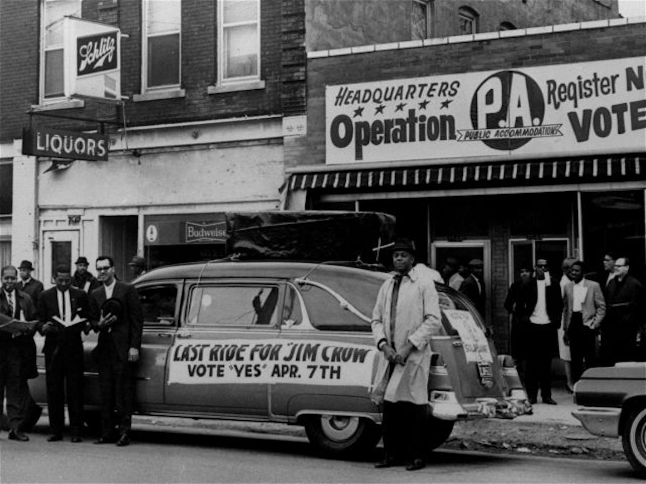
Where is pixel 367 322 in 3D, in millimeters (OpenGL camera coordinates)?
(413, -749, -10141)

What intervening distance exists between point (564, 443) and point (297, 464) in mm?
3071

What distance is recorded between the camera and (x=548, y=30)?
622 inches

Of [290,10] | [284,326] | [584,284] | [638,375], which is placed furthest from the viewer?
[290,10]

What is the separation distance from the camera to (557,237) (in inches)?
634

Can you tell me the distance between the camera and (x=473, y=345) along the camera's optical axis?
33.1ft

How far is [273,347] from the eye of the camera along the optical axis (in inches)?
410

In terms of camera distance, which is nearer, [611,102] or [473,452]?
[473,452]

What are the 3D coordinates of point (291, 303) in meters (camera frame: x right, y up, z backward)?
(-0.30, -0.59, -10.56)

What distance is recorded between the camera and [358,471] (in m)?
9.32

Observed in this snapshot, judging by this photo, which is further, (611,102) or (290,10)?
(290,10)

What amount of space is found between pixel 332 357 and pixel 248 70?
9434 millimetres

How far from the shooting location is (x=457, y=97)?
16219 mm

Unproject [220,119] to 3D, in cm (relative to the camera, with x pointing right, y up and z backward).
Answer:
(-172, 205, -1836)

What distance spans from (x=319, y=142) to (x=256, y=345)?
23.9ft

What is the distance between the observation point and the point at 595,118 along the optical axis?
49.9 ft

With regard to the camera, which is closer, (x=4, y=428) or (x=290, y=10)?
(x=4, y=428)

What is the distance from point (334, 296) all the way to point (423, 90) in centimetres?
685

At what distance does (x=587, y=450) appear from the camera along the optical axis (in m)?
10.9

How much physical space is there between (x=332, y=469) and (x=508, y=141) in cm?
766

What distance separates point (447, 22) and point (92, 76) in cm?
727

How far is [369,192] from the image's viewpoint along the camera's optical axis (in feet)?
55.6

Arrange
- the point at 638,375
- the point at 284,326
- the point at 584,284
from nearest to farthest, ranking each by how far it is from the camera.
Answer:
the point at 638,375, the point at 284,326, the point at 584,284
